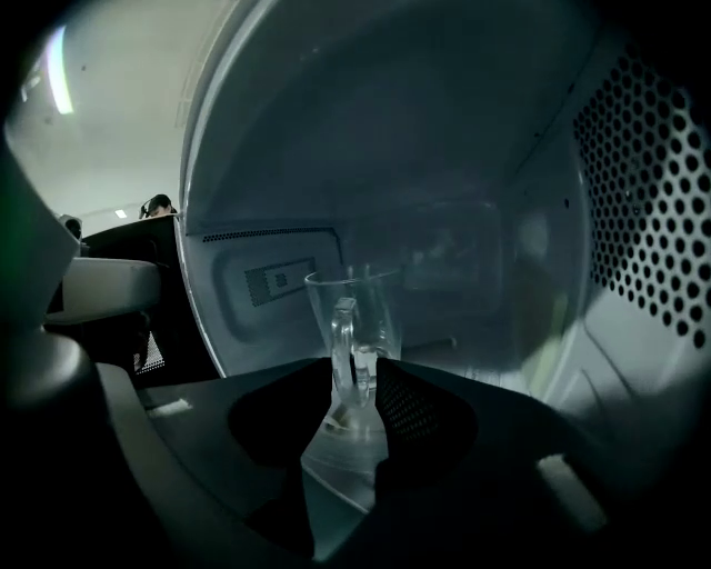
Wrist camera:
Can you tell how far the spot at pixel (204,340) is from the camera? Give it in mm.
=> 161 mm, roughly.
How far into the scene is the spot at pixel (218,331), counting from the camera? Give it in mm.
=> The camera is 173 mm from the spot at pixel (218,331).
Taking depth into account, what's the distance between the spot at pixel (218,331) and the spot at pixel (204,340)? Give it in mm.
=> Approximately 21 mm.
